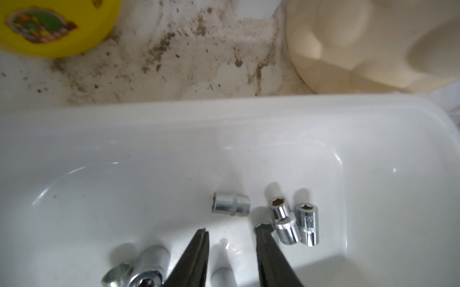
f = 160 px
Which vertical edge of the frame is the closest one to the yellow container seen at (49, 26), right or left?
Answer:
Left
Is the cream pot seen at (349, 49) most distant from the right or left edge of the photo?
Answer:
Left
